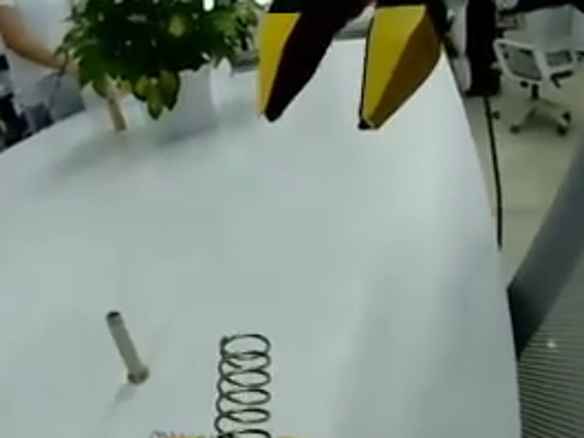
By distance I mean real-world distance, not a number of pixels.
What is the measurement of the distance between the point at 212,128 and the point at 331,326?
63.9 cm

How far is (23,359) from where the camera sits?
33.9 cm

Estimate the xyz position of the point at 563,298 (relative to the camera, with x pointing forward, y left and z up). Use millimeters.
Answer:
(285, -192, -54)

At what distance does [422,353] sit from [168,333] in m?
0.195

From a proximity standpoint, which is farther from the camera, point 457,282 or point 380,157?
point 380,157

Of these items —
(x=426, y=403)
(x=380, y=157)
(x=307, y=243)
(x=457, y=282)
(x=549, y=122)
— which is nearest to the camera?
(x=426, y=403)

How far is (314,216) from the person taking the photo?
1.629 feet

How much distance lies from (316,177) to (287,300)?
0.822 ft

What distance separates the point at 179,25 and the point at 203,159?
0.806 feet

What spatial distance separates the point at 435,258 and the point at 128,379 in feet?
0.881

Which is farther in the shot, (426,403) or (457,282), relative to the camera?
(457,282)

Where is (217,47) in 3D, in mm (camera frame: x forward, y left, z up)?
(816, 135, 320)

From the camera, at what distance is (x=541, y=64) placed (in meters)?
2.409

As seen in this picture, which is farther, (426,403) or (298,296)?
(298,296)

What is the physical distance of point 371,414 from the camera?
10.18 inches

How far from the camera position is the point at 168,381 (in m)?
0.305

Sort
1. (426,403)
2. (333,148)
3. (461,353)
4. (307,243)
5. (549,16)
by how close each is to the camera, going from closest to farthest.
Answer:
1. (426,403)
2. (461,353)
3. (307,243)
4. (333,148)
5. (549,16)

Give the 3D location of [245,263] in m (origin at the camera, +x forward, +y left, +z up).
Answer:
(0.433, 0.043, -0.041)

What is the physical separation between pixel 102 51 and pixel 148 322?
58.5 centimetres

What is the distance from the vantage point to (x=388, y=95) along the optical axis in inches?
6.11

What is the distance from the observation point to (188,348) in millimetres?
335

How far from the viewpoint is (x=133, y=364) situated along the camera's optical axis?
304 mm

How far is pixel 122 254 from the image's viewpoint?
1.589 feet
